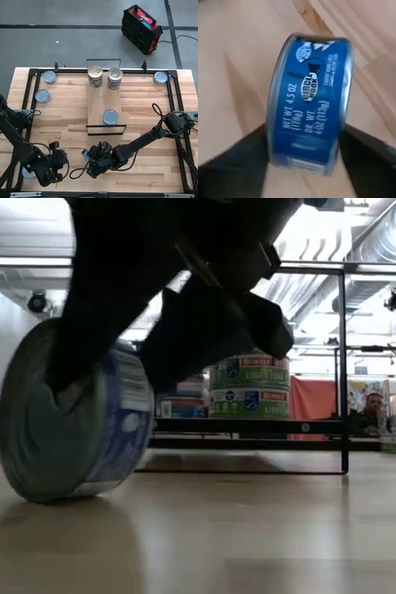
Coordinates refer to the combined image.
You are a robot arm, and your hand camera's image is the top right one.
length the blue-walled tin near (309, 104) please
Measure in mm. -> Looks like 68 millimeters.
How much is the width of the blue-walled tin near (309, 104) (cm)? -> It's about 4 centimeters across.
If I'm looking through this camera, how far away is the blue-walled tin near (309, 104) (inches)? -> I'd say 3 inches.
